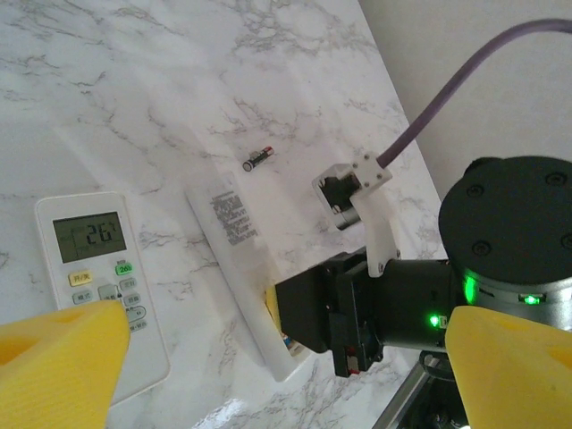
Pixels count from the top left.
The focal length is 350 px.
Q: If you measured from the camera, would pixel x=278, y=46 or pixel x=48, y=331 be closer?
(a) pixel x=48, y=331
(b) pixel x=278, y=46
A: a
Q: If you measured from the camera, would pixel x=83, y=323 or pixel x=164, y=54 be closer?
(a) pixel x=164, y=54
(b) pixel x=83, y=323
A: b
Q: If you measured from the camera, would pixel x=299, y=55 or pixel x=371, y=65 be closer?
(a) pixel x=371, y=65
(b) pixel x=299, y=55
A: b
Q: How far is pixel x=164, y=54 to pixel x=278, y=46?
(a) 32.9 cm
(b) 9.2 cm
(c) 17.4 cm
(d) 62.3 cm
A: c
Q: Say the depth of pixel x=346, y=349.
(a) 11.5 cm
(b) 68.4 cm
(c) 37.8 cm
(d) 20.9 cm
A: d
Q: Pixel x=371, y=65 and pixel x=48, y=331: distance?
(a) 107.8 cm
(b) 23.4 cm
(c) 39.0 cm
(d) 64.8 cm
A: d
Q: In the actual world, pixel x=346, y=349 is how far from pixel x=83, y=323?
(a) 3.8 cm
(b) 16.5 cm
(c) 7.9 cm
(d) 34.6 cm
A: b
